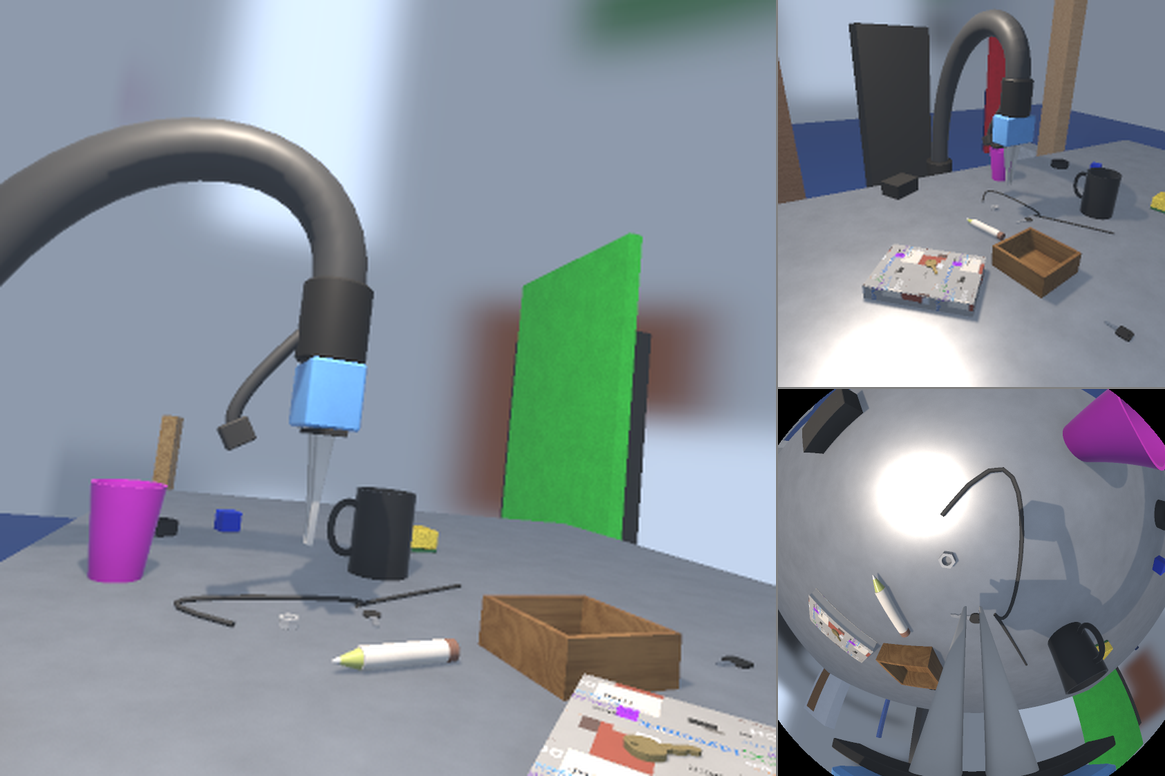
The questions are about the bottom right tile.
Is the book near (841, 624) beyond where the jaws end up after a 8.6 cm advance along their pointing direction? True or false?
false
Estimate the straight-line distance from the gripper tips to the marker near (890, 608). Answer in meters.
It's 0.133 m.
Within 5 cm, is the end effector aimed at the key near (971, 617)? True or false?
false
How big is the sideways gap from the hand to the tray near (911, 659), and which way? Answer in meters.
0.104 m left or so.
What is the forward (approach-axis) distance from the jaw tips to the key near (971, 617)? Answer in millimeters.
64 mm more.
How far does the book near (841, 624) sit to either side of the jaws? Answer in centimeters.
About 25.6 cm left.
